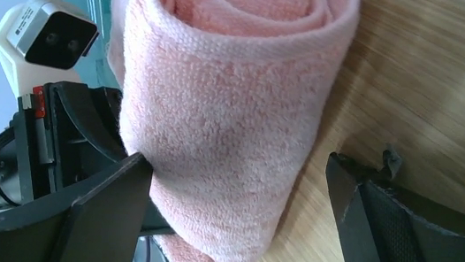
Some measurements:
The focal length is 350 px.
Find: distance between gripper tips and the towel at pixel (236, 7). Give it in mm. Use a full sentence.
The distance from the fingertips to the towel at pixel (236, 7) is 66 millimetres.

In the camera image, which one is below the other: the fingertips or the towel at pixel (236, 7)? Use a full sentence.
In the camera image, the fingertips are below the towel at pixel (236, 7).

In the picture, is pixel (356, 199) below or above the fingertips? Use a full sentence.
In the picture, pixel (356, 199) is below the fingertips.

